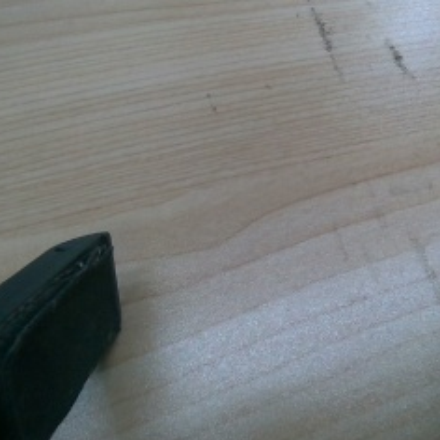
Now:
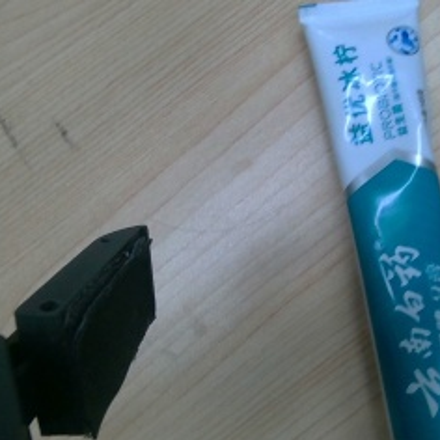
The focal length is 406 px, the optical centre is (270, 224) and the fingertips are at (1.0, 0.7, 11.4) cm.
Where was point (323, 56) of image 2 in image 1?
out of view
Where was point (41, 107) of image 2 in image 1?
[376, 27]
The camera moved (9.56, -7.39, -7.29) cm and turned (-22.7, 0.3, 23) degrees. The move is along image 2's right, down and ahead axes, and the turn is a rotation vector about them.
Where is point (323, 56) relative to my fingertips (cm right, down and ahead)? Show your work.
Match in image 1: out of view, so can't triangulate
Estimated depth ≈ 15.0 cm
Right of the camera = (x - centre x) · depth / focal length = (323 - 270) · 15.0 / 406 = 2.0 cm
Down from the camera = (y - centre y) · depth / focal length = (56 - 224) · 15.0 / 406 = -6.2 cm
Offset = (right, down, depth) - fingertips = (2.0, -6.2, 15.0) - (1.0, 0.7, 11.4) = (1.0, -6.9, 3.6) cm
Is that point where the fingertips would close? no
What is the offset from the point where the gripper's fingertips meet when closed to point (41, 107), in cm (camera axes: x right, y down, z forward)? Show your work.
Match in image 1: (376, 27)
Lens distortion: small
Corrected for the turn = (376, 27) rotated by (22.7, -0.3, -23) degrees = (255, -273)
Disparity in y = -273 - 107 = -380 px
Pixels from centre = -273 - 224 = -497 px
Depth = (focal length · move down - pixels from centre · move ahead) / disparity = (406 · (-7.39) - (-497) · (-7.29)) / (-380) = (-3000.34 - 3623.13) / (-380) = -6623.47 / (-380) = 17.4 cm
Right of the camera = (x - centre x) · depth / focal length = (41 - 270) · 17.4 / 406 = -9.8 cm
Down from the camera = (y - centre y) · depth / focal length = (107 - 224) · 17.4 / 406 = -5.0 cm
Offset = (right, down, depth) - fingertips = (-9.8, -5.0, 17.4) - (1.0, 0.7, 11.4) = (-10.8, -5.7, 6.0) cm
Is that point where the fingertips would close? no
